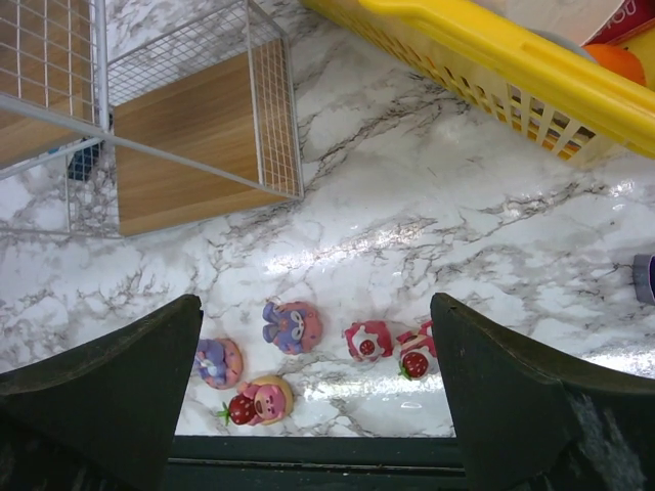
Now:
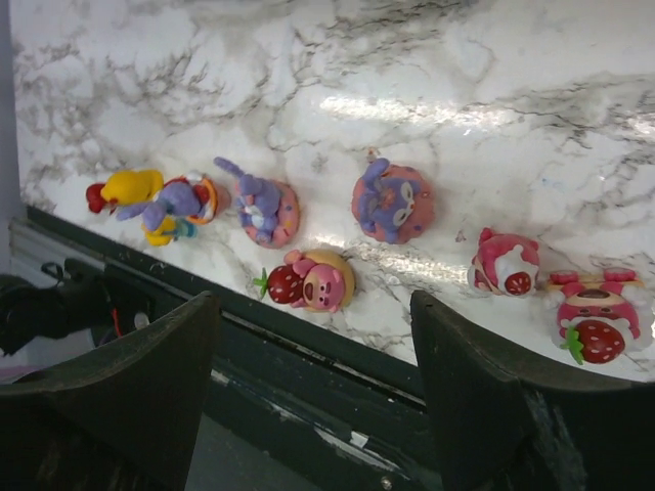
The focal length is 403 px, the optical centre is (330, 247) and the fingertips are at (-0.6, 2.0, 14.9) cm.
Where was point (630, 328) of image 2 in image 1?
[429, 351]
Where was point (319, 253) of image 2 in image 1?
[261, 378]
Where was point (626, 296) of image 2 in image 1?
[428, 333]
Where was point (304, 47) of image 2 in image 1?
[215, 248]
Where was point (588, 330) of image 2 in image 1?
[406, 359]
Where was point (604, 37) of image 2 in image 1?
[369, 203]
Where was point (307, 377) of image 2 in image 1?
[283, 485]
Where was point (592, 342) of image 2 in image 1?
[408, 364]
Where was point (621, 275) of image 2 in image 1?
[427, 323]
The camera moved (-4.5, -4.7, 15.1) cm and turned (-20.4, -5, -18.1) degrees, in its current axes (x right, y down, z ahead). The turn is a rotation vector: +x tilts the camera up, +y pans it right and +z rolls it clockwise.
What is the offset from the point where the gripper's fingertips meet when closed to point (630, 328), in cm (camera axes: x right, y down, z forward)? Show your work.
Match in image 1: (429, 351)
Lens distortion: small
Without the rotation = (429, 351) rotated by (20.4, 5, 18.1) degrees = (448, 239)
Shift in x = 448 - 630 = -182 px
Pixels from centre = 448 - 330 = 118 px
Depth = (focal length * move right - pixels from centre * move ahead) / shift = (403 * (-4.5) - 118 * 15.1) / (-182) = (-1813.5 - 1781.8) / (-182) = -3595.3 / (-182) = 19.8 cm
Right of the camera ≈ 15.0 cm
Down from the camera ≈ 4.0 cm
Offset = (right, down, depth) - fingertips = (15.0, 4.0, 19.8) - (-0.6, 2.0, 14.9) = (15.6, 2.0, 4.9) cm
Between the fingers? no
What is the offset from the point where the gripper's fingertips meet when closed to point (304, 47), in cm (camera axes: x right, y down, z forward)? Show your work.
Match in image 1: (215, 248)
Lens distortion: small
Without the rotation = (215, 248) rotated by (20.4, 5, 18.1) degrees = (274, 69)
Shift in x = 274 - 304 = -30 px
Pixels from centre = 274 - 330 = -56 px
Depth = (focal length * move right - pixels from centre * move ahead) / shift = (403 * (-4.5) - (-56) * 15.1) / (-30) = (-1813.5 - (-845.6)) / (-30) = -967.9 / (-30) = 32.3 cm
Right of the camera ≈ -2.1 cm
Down from the camera ≈ -16.2 cm
Offset = (right, down, depth) - fingertips = (-2.1, -16.2, 32.3) - (-0.6, 2.0, 14.9) = (-1.5, -18.2, 17.4) cm
Between the fingers? no
